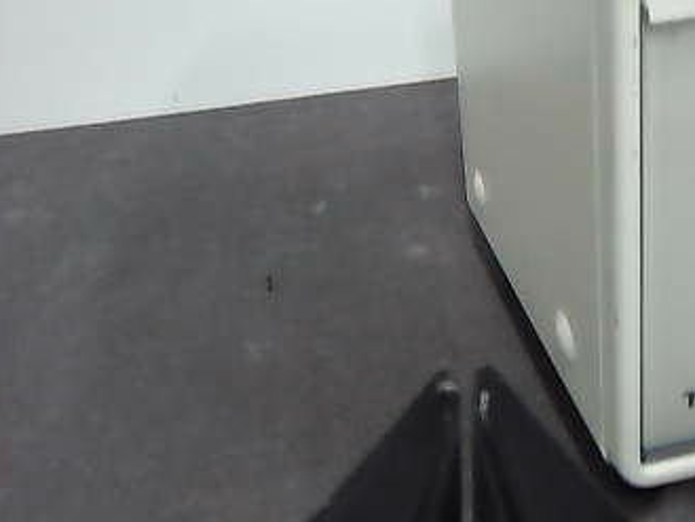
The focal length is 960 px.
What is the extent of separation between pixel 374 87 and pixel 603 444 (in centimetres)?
47.0

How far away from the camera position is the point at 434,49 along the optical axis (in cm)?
70.9

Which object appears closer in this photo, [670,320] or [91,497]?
[670,320]

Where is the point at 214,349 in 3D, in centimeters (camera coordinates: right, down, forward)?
(-5.9, 3.9, 44.6)

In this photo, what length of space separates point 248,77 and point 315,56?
0.171 ft

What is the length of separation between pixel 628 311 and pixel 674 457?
59 mm

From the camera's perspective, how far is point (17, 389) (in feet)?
1.443

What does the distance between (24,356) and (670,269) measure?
0.313 metres

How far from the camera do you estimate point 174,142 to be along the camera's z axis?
0.676m

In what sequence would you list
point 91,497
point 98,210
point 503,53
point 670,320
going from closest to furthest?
1. point 670,320
2. point 503,53
3. point 91,497
4. point 98,210

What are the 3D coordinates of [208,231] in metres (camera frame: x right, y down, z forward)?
(-0.077, -0.017, 0.551)

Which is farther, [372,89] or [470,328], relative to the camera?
[372,89]

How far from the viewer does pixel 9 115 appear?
722mm

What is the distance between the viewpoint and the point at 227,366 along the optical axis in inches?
17.03

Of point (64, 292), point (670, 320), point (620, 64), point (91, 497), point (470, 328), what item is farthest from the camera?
point (64, 292)

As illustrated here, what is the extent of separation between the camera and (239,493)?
36.1 centimetres

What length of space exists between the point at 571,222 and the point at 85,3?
1.625 feet

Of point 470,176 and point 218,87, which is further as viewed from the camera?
point 218,87

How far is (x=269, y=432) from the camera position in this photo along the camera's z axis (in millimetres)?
388

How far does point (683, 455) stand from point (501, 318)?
150 mm

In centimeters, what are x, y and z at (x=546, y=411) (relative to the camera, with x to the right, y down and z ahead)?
(7.7, 5.9, 37.5)

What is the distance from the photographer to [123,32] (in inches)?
27.29

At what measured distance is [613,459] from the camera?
0.969ft
